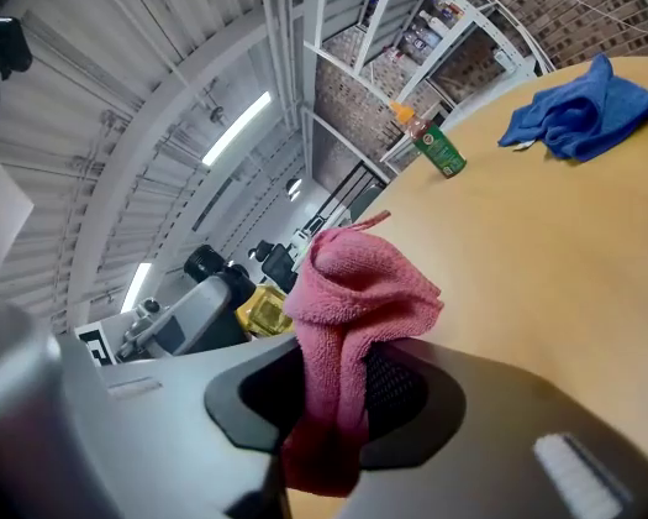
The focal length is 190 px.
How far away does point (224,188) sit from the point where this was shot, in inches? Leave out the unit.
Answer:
135.2
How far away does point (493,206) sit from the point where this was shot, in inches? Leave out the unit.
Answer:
6.3
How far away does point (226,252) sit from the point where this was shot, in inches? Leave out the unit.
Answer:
197.9
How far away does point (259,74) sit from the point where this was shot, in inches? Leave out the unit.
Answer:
77.3
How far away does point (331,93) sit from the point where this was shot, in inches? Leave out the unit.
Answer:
89.8
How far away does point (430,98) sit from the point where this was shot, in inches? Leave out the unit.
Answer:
52.5
